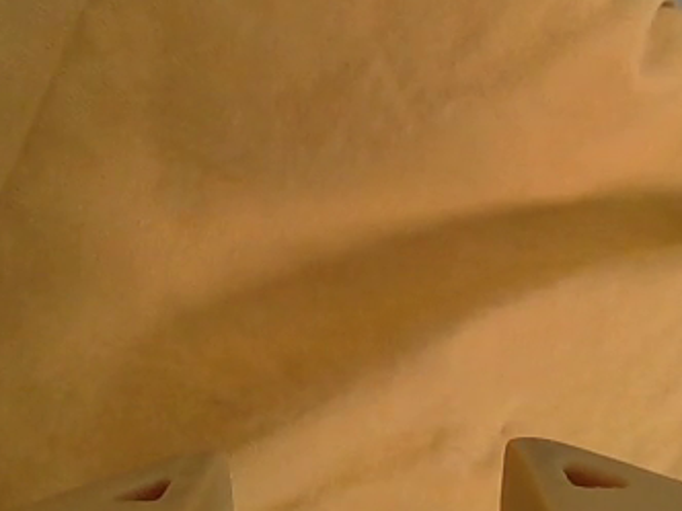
Does the cloth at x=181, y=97 appear on the right-hand side relative to the gripper?
1: No
2: Yes
Answer:
1: No
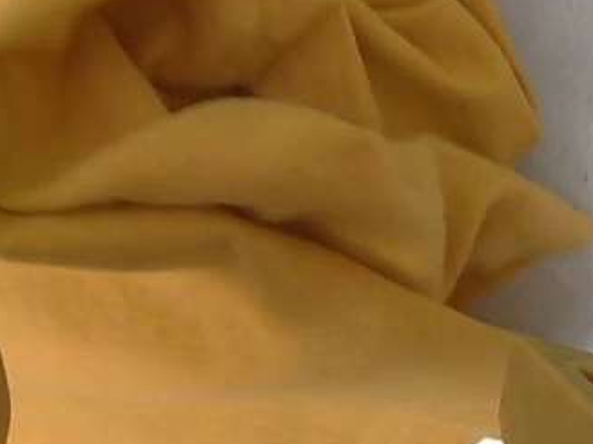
Does the cloth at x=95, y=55 appear on the right-hand side relative to the gripper?
1: No
2: Yes
Answer:
1: No
